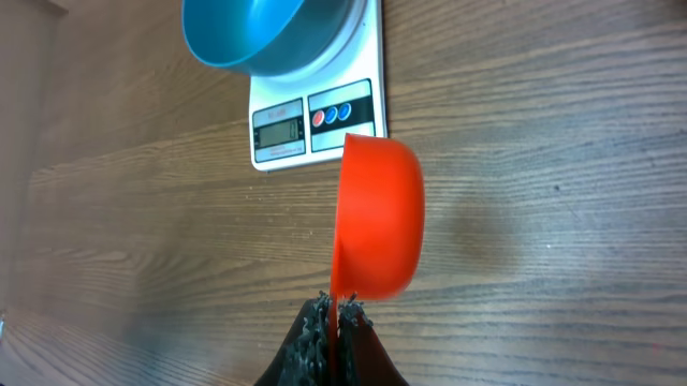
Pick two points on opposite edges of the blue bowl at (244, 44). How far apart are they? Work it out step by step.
Physical span ≈ 13.6 cm
Opposite edges: (185, 38), (333, 38)
Apparent span = 333 - 185 = 148 px
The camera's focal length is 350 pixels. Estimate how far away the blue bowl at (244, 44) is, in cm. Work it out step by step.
Distance = focal length · physical span / apparent span = 350 · 13.6 / 148 = 32.2 cm
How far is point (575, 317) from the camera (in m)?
0.216
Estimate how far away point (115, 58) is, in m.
0.624
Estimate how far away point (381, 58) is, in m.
0.302
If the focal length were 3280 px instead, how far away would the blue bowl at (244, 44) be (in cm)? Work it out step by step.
Distance = focal length · physical span / apparent span = 3280 · 13.6 / 148 = 301.4 cm
